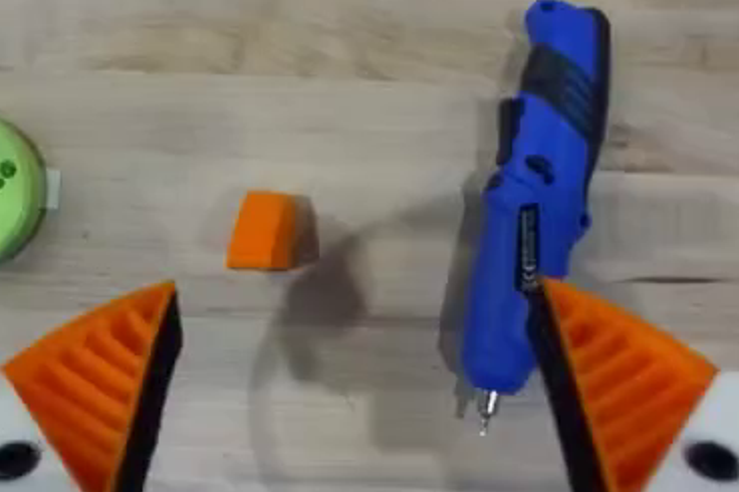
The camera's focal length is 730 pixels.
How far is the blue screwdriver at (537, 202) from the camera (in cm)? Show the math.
Actual size ~ 19.9 cm
Edge pixels: (506, 391), (570, 5)
Size in the image = sqrt((570 - 506)**2 + (391 - 5)**2) = 391 px
Depth = focal length * actual size / size in the image = 730 * 19.9 / 391 = 37.2 cm
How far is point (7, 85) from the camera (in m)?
0.42
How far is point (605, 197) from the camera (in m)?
0.41
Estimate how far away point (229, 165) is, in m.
0.41
